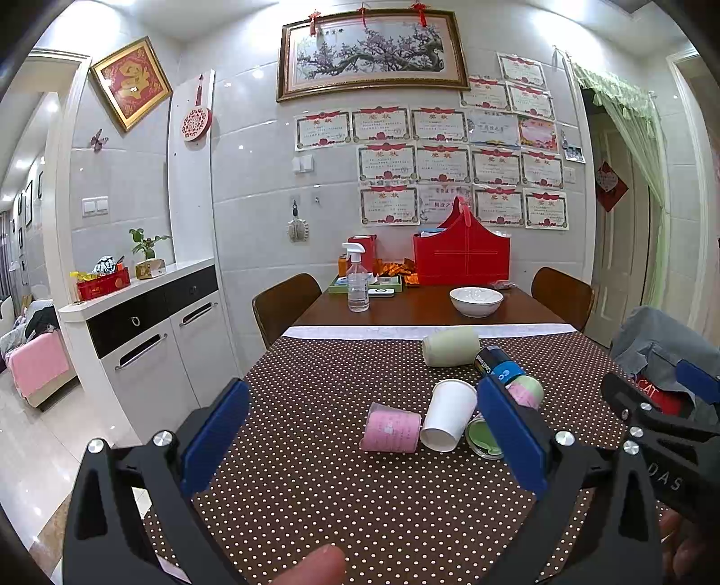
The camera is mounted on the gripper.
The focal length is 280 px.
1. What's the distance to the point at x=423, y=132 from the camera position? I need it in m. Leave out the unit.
1.12
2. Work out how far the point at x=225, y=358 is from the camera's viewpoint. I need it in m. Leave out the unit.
1.47
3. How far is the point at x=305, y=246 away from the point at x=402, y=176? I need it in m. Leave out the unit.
0.59
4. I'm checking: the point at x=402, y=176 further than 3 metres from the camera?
No
